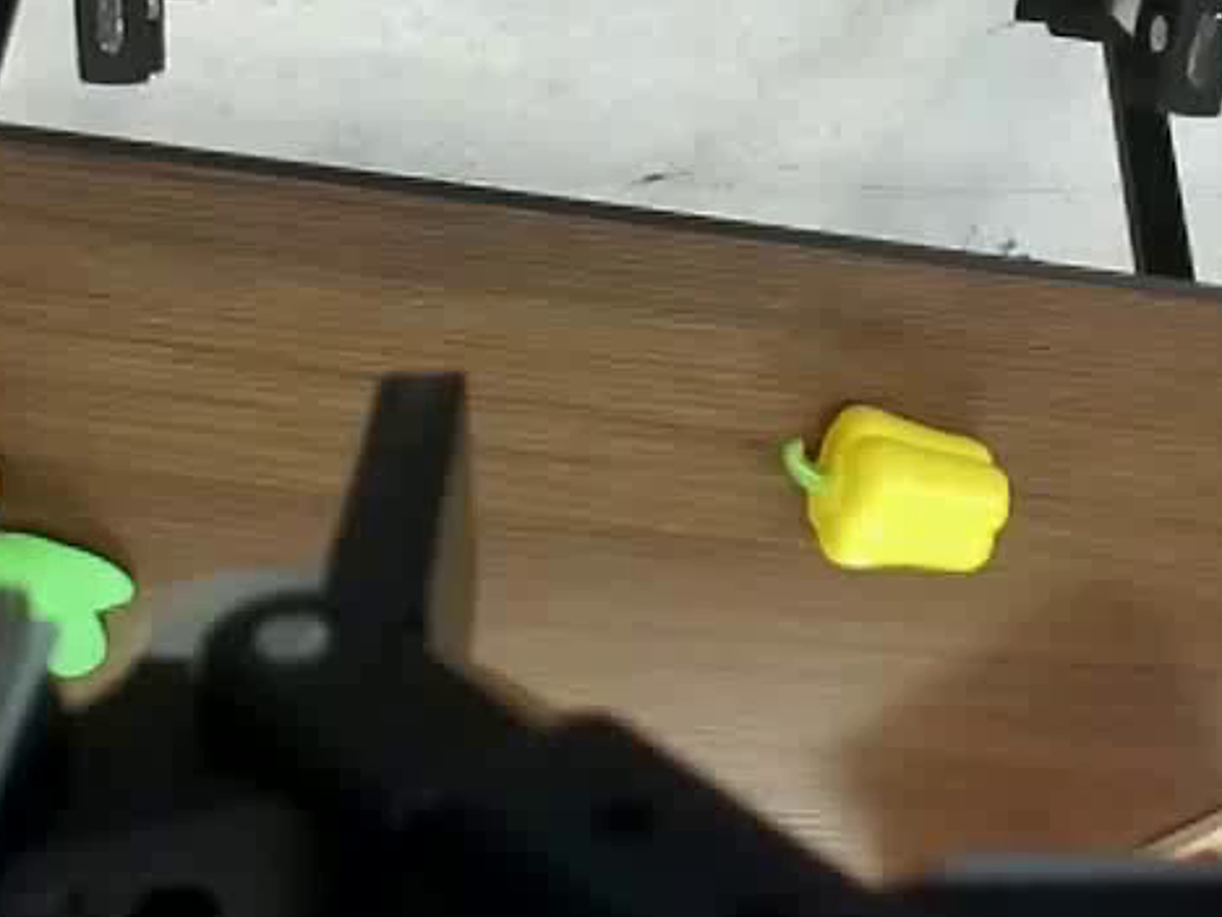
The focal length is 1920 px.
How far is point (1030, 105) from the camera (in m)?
1.35
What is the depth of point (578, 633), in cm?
65.3
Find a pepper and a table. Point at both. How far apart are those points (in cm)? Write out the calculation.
Pepper: at (907, 492), depth ≈ 59.4 cm
Table: at (625, 327), depth ≈ 61.2 cm
Offset in the image plane ≈ 10.1 cm
Depth offset = 61.2 - 59.4 = 1.8 cm
Distance = sqrt(offset in the image plane^2 + depth offset^2) = sqrt(10.1^2 + 1.8^2) = 10.3 cm
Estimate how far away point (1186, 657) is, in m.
0.68
